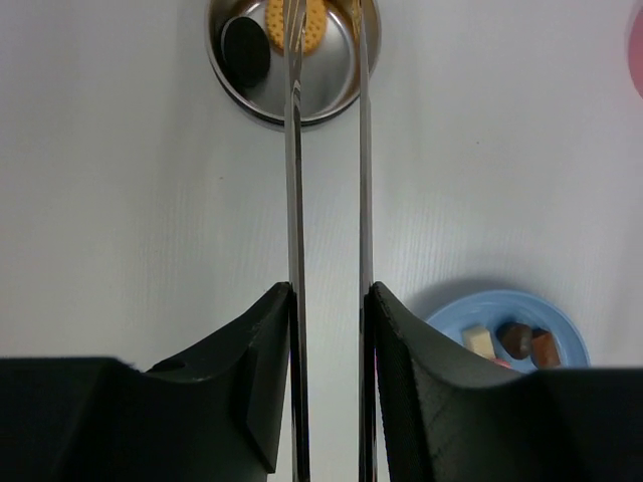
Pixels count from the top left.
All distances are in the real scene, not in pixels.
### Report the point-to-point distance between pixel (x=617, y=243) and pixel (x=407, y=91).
0.256 m

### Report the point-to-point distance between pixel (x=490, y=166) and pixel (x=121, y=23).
0.331 m

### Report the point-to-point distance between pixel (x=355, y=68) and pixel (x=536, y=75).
0.170 m

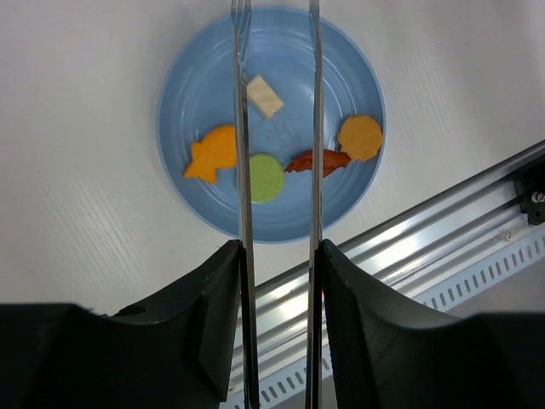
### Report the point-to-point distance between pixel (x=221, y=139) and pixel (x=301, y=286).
0.174 m

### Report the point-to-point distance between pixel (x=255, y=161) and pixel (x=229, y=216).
0.057 m

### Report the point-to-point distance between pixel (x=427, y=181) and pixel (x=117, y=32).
0.323 m

